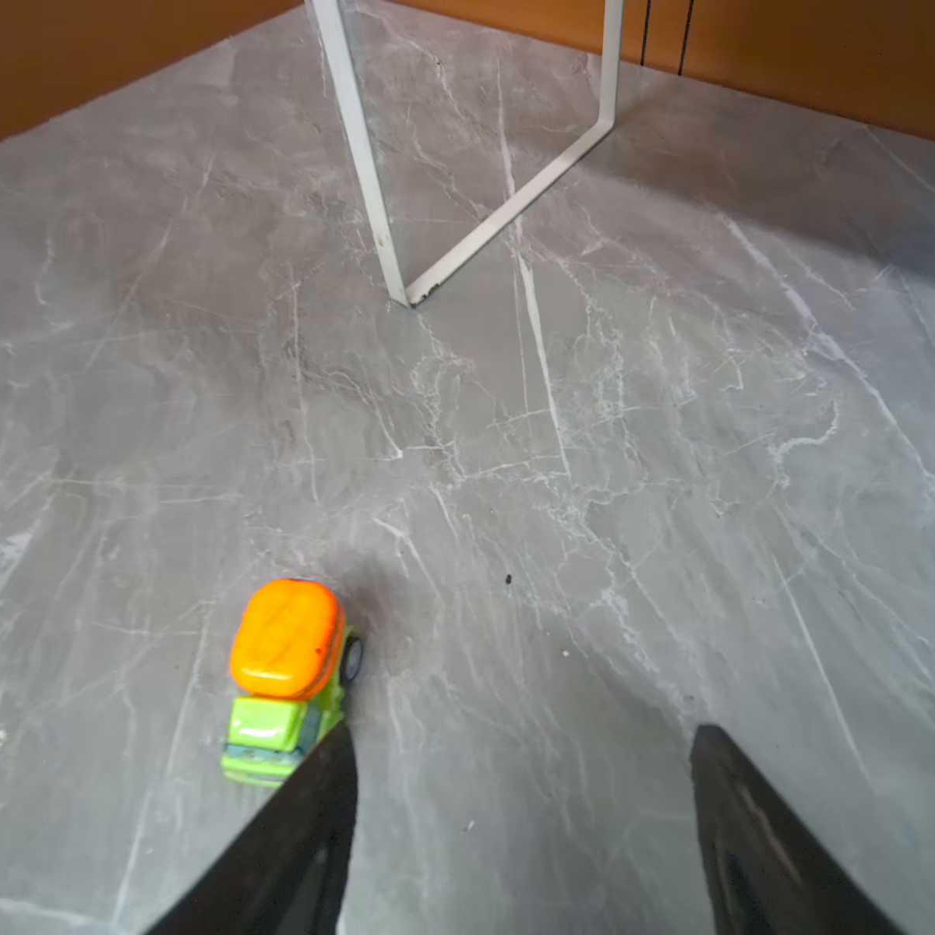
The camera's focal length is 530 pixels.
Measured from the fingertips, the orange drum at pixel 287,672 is 79 millimetres away.
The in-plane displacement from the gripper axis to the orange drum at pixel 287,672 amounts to 62 millimetres to the left and 27 millimetres down.
